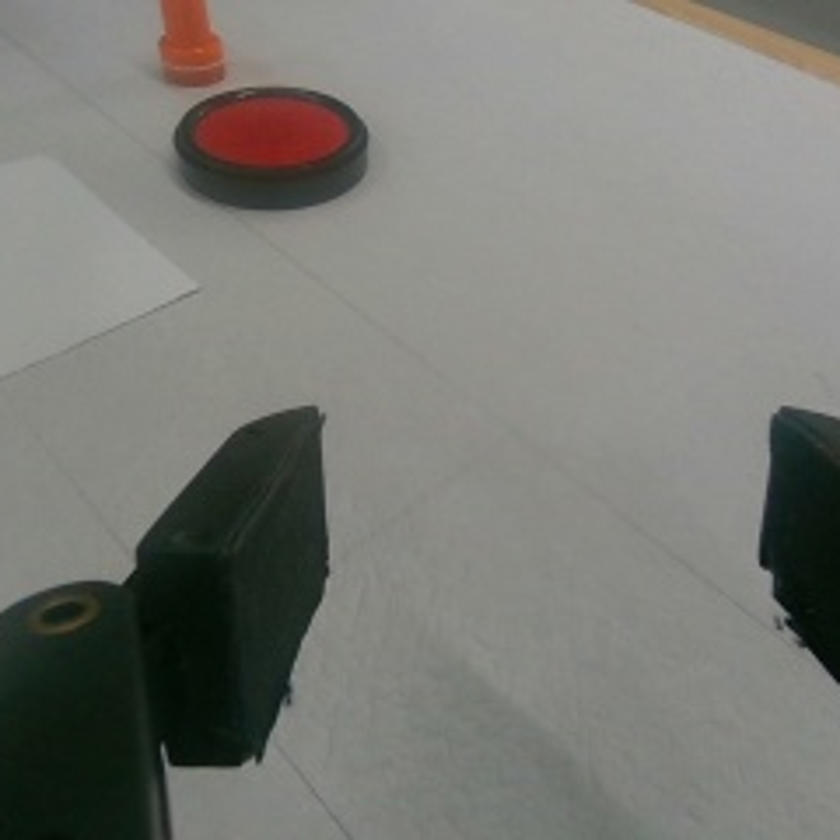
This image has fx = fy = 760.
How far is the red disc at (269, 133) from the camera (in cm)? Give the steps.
Actual span ≈ 5.5 cm
Edge pixels: (194, 133), (348, 133)
Span in the image = 348 - 194 = 154 px
Distance = focal length × actual span / span in the image = 760 × 5.5 / 154 = 27.1 cm
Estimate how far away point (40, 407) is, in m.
0.193
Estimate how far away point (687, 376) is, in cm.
22.1
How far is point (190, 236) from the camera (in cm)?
24.8
